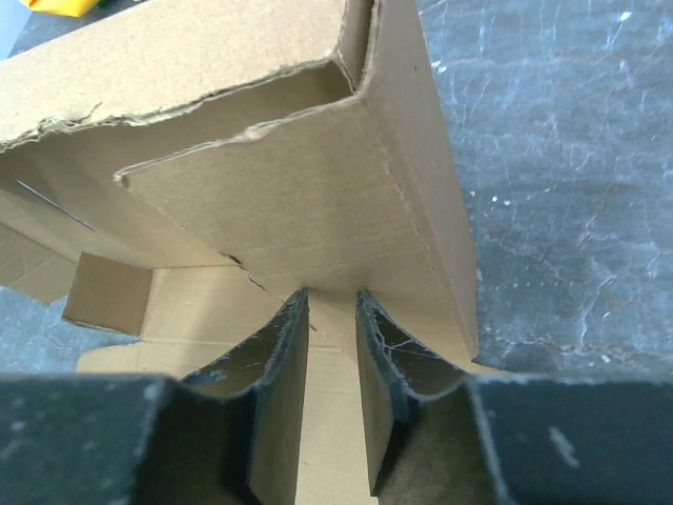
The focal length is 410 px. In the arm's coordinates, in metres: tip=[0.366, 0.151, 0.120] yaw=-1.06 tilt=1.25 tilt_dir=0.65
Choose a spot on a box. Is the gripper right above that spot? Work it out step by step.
Box: pixel (221, 157)
Going straight down, the gripper lands at: (331, 300)
Offset right in the image ≈ 0.006 m (as if seen from straight overhead; perspective puts the point's pixel left of the landing spot)
Offset up in the image ≈ 0.016 m
Image right, in the arm's axes = (cos(yaw), sin(yaw)) = (cos(-1.06), sin(-1.06)) = (0.489, -0.872)
Image up, in the arm's axes = (-sin(yaw), cos(yaw)) = (0.872, 0.489)
Move = offset right × image right + offset up × image up = 0.006 × (0.489, -0.872) + 0.016 × (0.872, 0.489) = (0.017, 0.003) m
Goal = tip + move = (0.366, 0.151) + (0.017, 0.003) = (0.383, 0.154) m
Length of the move = √(0.017² + 0.003²) = 0.017 m
Lined up (within 0.02 m)? 0.017 < 0.02, so yes
